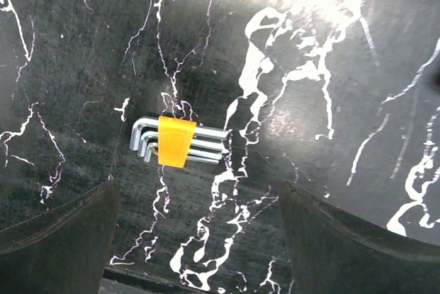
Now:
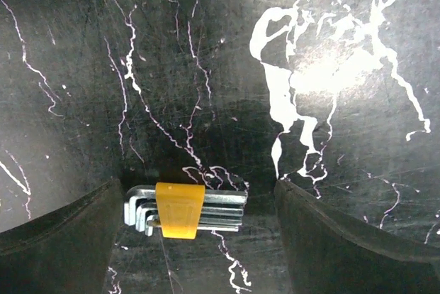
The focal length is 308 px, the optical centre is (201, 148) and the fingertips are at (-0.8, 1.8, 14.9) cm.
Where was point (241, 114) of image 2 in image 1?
[220, 70]
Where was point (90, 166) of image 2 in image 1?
[92, 59]
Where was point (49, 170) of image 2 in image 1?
[57, 48]
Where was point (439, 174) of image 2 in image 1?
[325, 172]
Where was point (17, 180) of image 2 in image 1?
[24, 43]
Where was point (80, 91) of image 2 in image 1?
out of view
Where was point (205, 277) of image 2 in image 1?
[135, 192]
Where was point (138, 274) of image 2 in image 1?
[82, 168]
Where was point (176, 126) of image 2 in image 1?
[172, 58]
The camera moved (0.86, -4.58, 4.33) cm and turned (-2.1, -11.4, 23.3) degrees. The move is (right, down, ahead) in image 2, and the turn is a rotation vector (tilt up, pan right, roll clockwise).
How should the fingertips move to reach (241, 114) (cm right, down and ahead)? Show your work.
Match in image 1: (220, 70)
Lens distortion: small
Corrected for the turn = (220, 70) rotated by (2.1, 11.4, -23.3) degrees = (246, 43)
Parallax in y = 43 - 114 = -71 px
Pixels from centre = 43 - 148 = -105 px
Depth = (focal length * move down - pixels from centre * move ahead) / parallax = (308 * (-4.58) - (-105) * 4.33) / (-71) = (-1410.64 - (-454.65)) / (-71) = -955.99 / (-71) = 13.5 cm
Right of the camera = (x - centre x) * depth / focal length = (241 - 201) * 13.5 / 308 = 1.8 cm
Down from the camera = (y - centre y) * depth / focal length = (114 - 148) * 13.5 / 308 = -1.5 cm
From the fingertips = (right, down, depth) - fingertips = (1.8, -1.5, 13.5) - (-0.8, 1.8, 14.9) = (2.6, -3.3, -1.4) cm
Between the fingers? no
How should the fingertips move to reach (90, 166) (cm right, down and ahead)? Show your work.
Match in image 1: (92, 59)
Lens distortion: small
Corrected for the turn = (92, 59) rotated by (2.1, 11.4, -23.3) degrees = (128, 89)
Parallax in y = 89 - 166 = -77 px
Pixels from centre = 89 - 148 = -59 px
Depth = (focal length * move down - pixels from centre * move ahead) / parallax = (308 * (-4.58) - (-59) * 4.33) / (-77) = (-1410.64 - (-255.47)) / (-77) = -1155.17 / (-77) = 15.0 cm
Right of the camera = (x - centre x) * depth / focal length = (90 - 201) * 15.0 / 308 = -5.4 cm
Down from the camera = (y - centre y) * depth / focal length = (166 - 148) * 15.0 / 308 = 0.9 cm
From the fingertips = (right, down, depth) - fingertips = (-5.4, 0.9, 15.0) - (-0.8, 1.8, 14.9) = (-4.6, -0.9, 0.1) cm
Between the fingers? maybe
